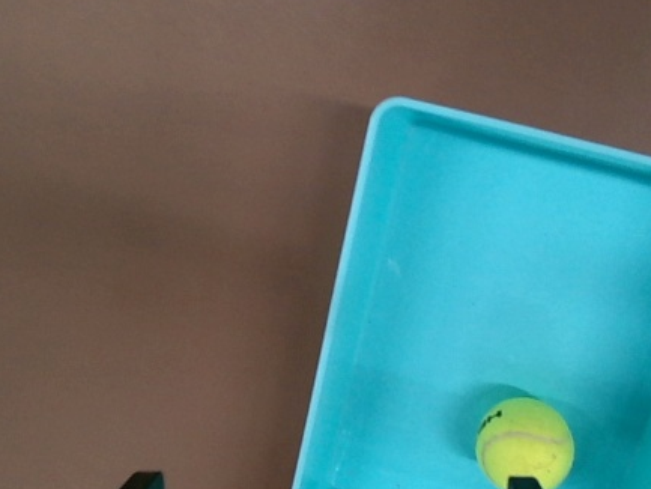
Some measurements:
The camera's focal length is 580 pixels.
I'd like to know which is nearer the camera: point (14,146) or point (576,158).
point (576,158)

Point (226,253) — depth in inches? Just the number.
17.1

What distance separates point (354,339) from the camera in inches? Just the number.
16.6

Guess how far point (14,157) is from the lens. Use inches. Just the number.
17.9

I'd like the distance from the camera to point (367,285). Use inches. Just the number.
16.2

